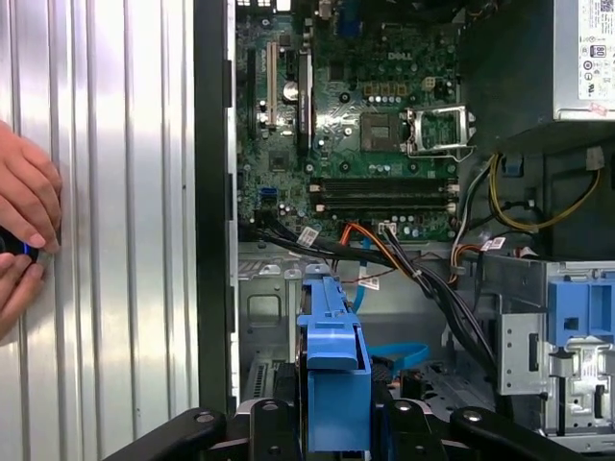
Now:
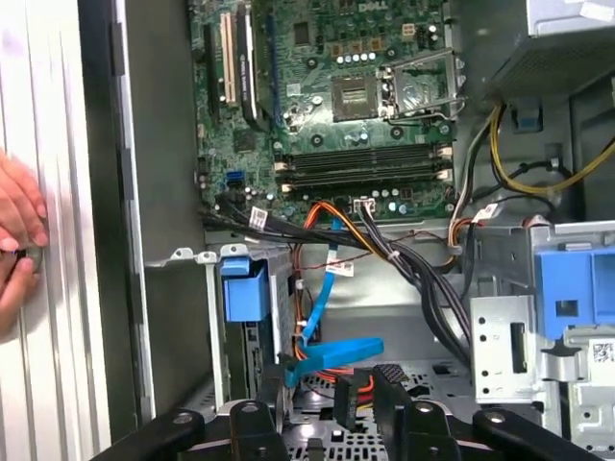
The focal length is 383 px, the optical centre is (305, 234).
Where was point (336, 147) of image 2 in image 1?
[361, 174]
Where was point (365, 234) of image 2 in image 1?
[393, 255]
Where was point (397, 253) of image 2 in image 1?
[419, 272]
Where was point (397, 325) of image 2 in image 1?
[400, 331]
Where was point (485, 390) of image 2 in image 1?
[508, 384]
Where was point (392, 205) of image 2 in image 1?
[406, 228]
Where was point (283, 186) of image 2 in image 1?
[318, 207]
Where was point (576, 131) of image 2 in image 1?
[547, 179]
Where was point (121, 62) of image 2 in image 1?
[229, 96]
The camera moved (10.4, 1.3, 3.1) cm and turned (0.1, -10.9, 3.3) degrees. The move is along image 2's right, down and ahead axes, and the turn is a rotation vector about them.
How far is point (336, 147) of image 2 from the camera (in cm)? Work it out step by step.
In image 1: (361, 174)
Lens distortion: small
Without the rotation = (361, 174) rotated by (-0.1, 10.9, -3.3) degrees = (435, 166)
Shift in x = 435 - 336 = 99 px
Pixels from centre = 435 - 305 = 130 px
Depth = (focal length * move right - pixels from centre * move ahead) / shift = (383 * 10.4 - 130 * 3.1) / 99 = (3983.2 - 403) / 99 = 3580.2 / 99 = 36.2 cm
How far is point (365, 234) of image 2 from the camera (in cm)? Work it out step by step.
In image 1: (393, 255)
Lens distortion: small
Without the rotation = (393, 255) rotated by (-0.1, 10.9, -3.3) degrees = (475, 249)
Shift in x = 475 - 365 = 110 px
Pixels from centre = 475 - 305 = 170 px
Depth = (focal length * move right - pixels from centre * move ahead) / shift = (383 * 10.4 - 170 * 3.1) / 110 = (3983.2 - 527) / 110 = 3456.2 / 110 = 31.4 cm
